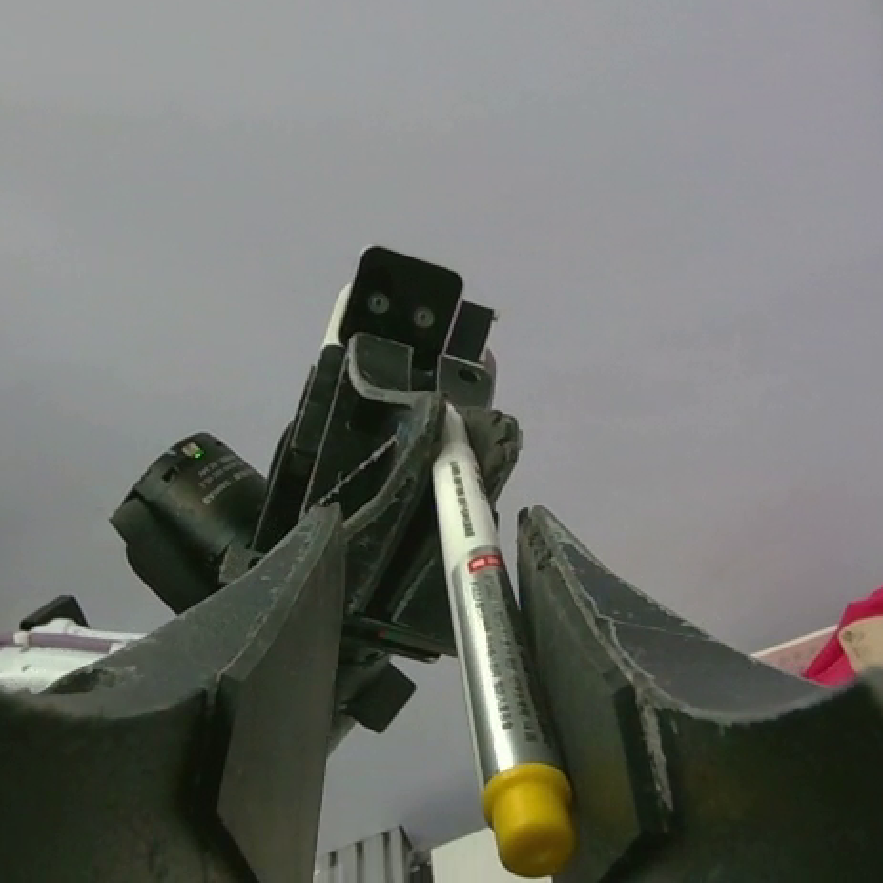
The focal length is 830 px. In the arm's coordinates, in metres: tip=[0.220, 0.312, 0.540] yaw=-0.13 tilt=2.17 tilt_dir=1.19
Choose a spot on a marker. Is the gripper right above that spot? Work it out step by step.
Marker: at (523, 779)
Spot straight below the gripper: (432, 528)
Error right in the picture ~ 0.008 m
Error up in the picture ~ -0.060 m
Picture right, in the arm's axes = (cos(yaw), sin(yaw)) = (cos(-0.13), sin(-0.13)) = (0.992, -0.130)
Picture up, in the arm's axes = (-sin(yaw), cos(yaw)) = (0.130, 0.992)
Move = error right * picture right + error up * picture up = 0.008 * (0.992, -0.130) + (-0.060) * (0.130, 0.992) = (0.000, -0.061) m
New position = tip + move = (0.220, 0.312) + (0.000, -0.061) = (0.220, 0.251) m
Distance to move = sqrt(0.000**2 + (-0.061)**2) = 0.061 m
Lined up (within 0.02 m)? 0.061 >= 0.02, so no
